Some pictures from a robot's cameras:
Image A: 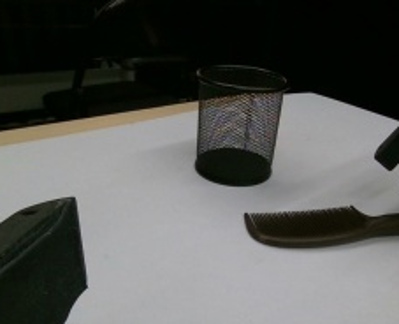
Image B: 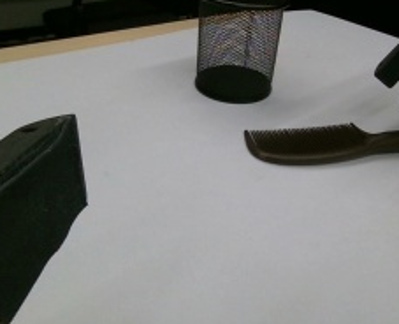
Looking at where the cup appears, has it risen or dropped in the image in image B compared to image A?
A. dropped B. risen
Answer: B
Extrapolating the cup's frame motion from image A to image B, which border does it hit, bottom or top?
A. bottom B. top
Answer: B
